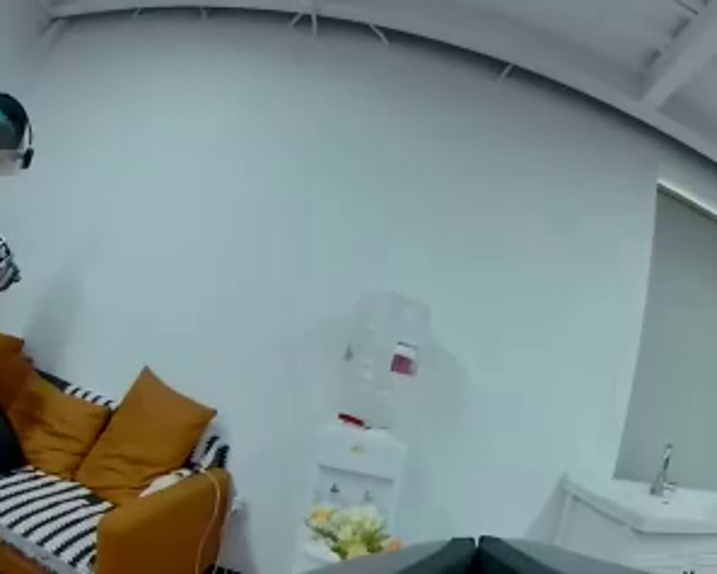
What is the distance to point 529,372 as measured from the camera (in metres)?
1.349

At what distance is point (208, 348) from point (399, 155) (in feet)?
3.745

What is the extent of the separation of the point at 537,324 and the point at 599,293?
1.176 feet

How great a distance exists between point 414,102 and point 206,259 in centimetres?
116.6

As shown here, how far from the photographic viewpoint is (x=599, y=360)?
4.354 feet

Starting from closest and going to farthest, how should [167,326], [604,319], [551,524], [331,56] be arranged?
[551,524]
[604,319]
[167,326]
[331,56]

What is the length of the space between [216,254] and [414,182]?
0.887m

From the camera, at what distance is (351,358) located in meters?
1.220

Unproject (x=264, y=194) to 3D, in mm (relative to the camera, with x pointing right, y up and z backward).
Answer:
(-411, 401, -1647)

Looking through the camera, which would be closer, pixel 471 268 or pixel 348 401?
pixel 348 401

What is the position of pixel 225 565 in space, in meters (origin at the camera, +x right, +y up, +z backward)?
(-0.627, -1.102, -1.284)

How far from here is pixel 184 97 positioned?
184.1 cm

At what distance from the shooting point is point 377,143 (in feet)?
5.465

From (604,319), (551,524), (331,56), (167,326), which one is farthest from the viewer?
(331,56)

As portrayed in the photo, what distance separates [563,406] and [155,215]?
6.511 feet

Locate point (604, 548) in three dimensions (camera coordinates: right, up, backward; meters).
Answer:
(0.794, -0.893, -0.843)

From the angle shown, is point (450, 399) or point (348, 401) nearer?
point (348, 401)

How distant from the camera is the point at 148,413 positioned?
133.5cm

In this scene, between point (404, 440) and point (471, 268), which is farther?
point (471, 268)

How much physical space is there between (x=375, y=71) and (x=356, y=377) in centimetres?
149.9

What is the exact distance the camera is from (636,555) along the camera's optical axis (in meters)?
0.726

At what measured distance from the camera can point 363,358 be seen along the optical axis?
1.191 m

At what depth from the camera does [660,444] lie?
1235 mm
